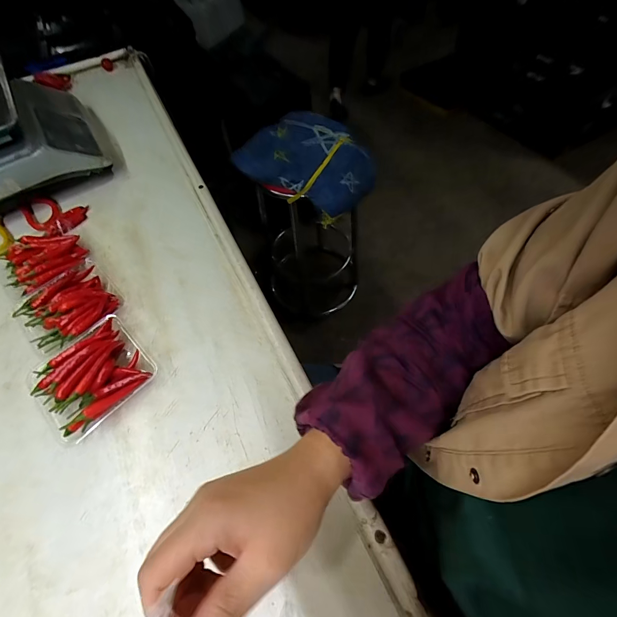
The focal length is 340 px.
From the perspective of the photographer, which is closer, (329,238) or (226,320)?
(226,320)

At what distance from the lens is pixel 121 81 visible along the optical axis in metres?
0.916

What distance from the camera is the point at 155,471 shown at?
14.64 inches

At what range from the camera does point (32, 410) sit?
42.2cm

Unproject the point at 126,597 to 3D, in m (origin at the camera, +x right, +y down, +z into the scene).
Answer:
(-0.170, 0.271, 0.320)

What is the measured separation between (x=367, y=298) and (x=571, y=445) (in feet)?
3.869

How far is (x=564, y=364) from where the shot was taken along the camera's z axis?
173 mm

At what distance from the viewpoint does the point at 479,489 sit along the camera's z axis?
0.725 feet

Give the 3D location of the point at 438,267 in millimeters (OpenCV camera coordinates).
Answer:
(756, -239, 1996)

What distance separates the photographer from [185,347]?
45.8cm

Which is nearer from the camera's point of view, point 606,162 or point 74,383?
point 74,383

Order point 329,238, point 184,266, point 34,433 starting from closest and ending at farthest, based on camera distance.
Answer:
point 34,433 → point 184,266 → point 329,238

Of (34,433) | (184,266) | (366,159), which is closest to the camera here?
(34,433)

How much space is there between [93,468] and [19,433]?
11.8cm

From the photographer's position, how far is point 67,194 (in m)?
0.637

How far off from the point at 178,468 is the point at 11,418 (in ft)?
0.767

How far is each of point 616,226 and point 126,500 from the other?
0.462 m

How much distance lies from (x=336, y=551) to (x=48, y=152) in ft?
2.369

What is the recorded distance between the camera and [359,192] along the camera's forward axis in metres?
0.928

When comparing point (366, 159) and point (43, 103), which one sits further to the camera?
point (366, 159)

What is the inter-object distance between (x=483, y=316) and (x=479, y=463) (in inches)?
4.14

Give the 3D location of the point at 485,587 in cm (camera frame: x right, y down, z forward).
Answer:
(12.3, 19.5, 23.9)

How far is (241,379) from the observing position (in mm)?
422
